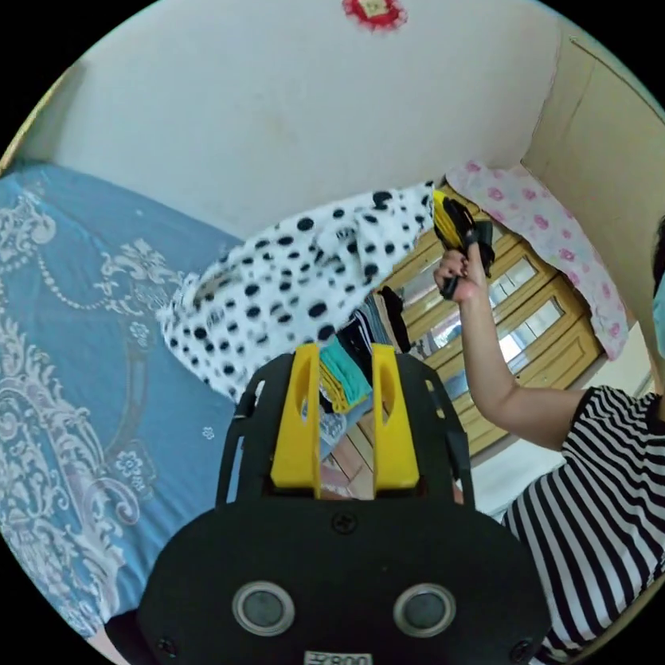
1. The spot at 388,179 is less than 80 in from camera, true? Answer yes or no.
yes
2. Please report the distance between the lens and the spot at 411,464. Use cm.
6.1 cm
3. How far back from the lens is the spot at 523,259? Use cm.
135.4 cm
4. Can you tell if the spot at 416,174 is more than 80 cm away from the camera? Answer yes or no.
yes
